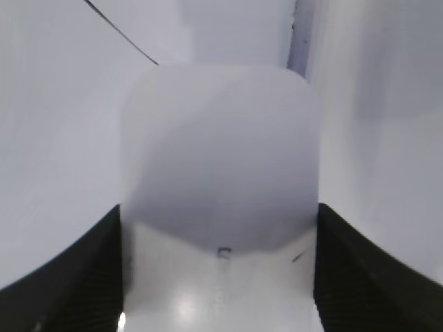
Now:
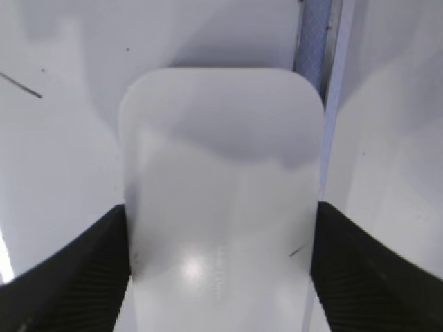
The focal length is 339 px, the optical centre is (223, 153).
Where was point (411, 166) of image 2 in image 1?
[354, 130]
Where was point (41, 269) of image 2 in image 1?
on the gripper
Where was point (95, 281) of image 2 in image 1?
on the gripper
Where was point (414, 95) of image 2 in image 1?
[352, 88]
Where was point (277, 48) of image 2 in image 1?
[281, 56]
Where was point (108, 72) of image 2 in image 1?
[195, 62]
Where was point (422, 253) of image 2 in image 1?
[365, 190]
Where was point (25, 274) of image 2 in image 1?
on the gripper
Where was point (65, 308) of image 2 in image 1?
on the gripper
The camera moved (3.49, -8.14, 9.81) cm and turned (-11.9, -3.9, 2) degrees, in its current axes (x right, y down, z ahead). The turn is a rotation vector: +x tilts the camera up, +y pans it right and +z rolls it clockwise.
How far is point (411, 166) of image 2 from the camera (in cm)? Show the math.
In image 1: (354, 130)
Lens distortion: small
Corrected for the turn = (354, 130) rotated by (11.9, 3.9, -2) degrees = (385, 50)
Shift in y = 50 − 166 = -116 px
Pixels from centre = 50 − 153 = -103 px
Depth = (focal length × move down − pixels from centre × move ahead) ÷ shift = (339 × (-8.14) − (-103) × 9.81) ÷ (-116) = (-2759.46 − (-1010.43)) ÷ (-116) = -1749.03 ÷ (-116) = 15.1 cm
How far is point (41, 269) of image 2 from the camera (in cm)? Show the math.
In image 1: it moves with the camera, so can't triangulate
Estimated depth ≈ 7.8 cm
